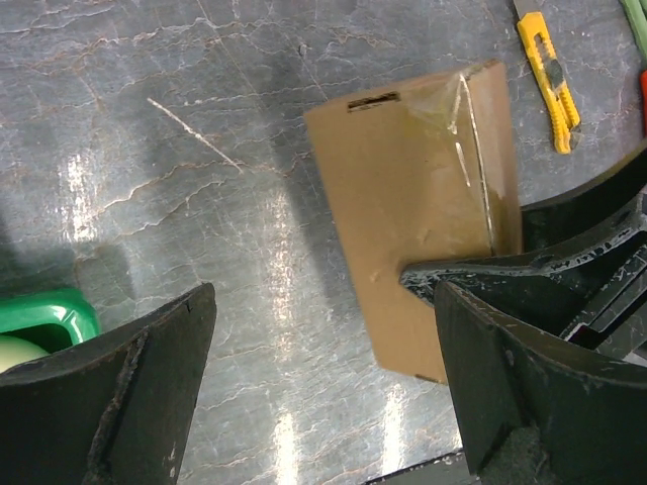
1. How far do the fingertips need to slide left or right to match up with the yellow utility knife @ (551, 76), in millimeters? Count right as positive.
189
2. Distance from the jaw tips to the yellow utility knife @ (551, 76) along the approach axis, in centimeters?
23.6
